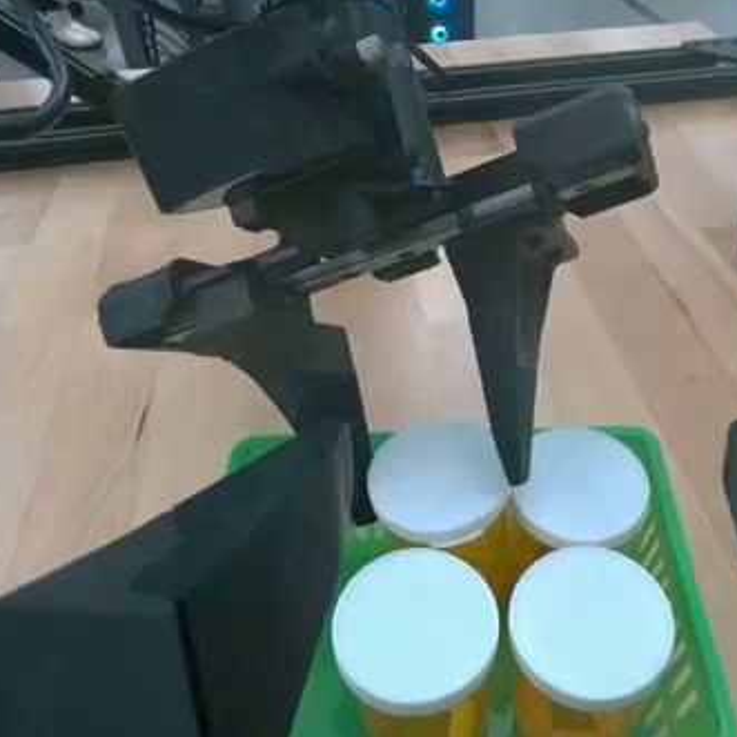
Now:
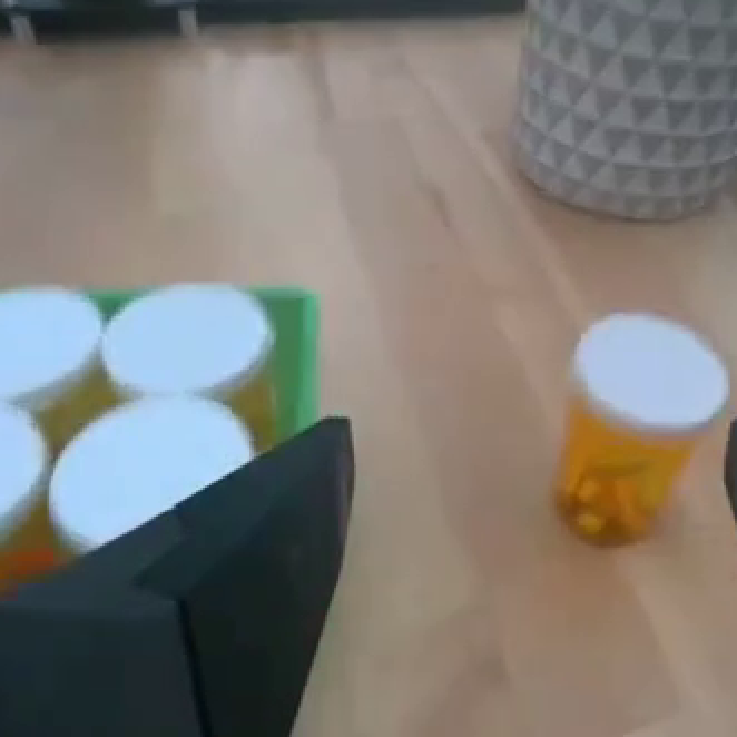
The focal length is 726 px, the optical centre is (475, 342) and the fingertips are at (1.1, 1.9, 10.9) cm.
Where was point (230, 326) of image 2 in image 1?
[618, 473]
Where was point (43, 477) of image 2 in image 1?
[502, 627]
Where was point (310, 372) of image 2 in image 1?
[673, 514]
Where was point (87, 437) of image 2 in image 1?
[525, 588]
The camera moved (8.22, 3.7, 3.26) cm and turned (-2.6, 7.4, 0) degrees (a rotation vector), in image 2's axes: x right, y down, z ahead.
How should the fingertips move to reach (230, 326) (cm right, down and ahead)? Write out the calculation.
Same point in image 1: (618, 473)
Lens distortion: small
Corrected for the turn = (618, 473) rotated by (2.6, -7.4, 0) degrees = (522, 437)
Shift in x = 522 − 230 = 292 px
Pixels from centre = 522 − 475 = 47 px
Depth = (focal length × move right − pixels from centre × move ahead) / shift = (726 × 8.22 − 47 × 3.26) / 292 = (5967.72 − 153.22) / 292 = 5814.5 / 292 = 19.9 cm
Right of the camera = (x − centre x) × depth / focal length = (230 − 475) × 19.9 / 726 = -6.7 cm
Down from the camera = (y − centre y) × depth / focal length = (326 − 342) × 19.9 / 726 = -0.4 cm
From the fingertips = (right, down, depth) − fingertips = (-6.7, -0.4, 19.9) − (1.1, 1.9, 10.9) = (-7.8, -2.3, 9.0) cm
Would the fingertips close on that exact spot? no
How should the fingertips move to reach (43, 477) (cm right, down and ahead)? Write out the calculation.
Same point in image 1: (502, 627)
Lens distortion: small
Corrected for the turn = (502, 627) rotated by (2.6, -7.4, 0) degrees = (408, 591)
Shift in x = 408 − 43 = 365 px
Pixels from centre = 408 − 475 = -67 px
Depth = (focal length × move right − pixels from centre × move ahead) / shift = (726 × 8.22 − (-67) × 3.26) / 365 = (5967.72 − (-218.42)) / 365 = 6186.14 / 365 = 16.9 cm
Right of the camera = (x − centre x) × depth / focal length = (43 − 475) × 16.9 / 726 = -10.1 cm
Down from the camera = (y − centre y) × depth / focal length = (477 − 342) × 16.9 / 726 = 3.1 cm
From the fingertips = (right, down, depth) − fingertips = (-10.1, 3.1, 16.9) − (1.1, 1.9, 10.9) = (-11.2, 1.2, 6.0) cm
Would the fingertips close on that exact spot? no
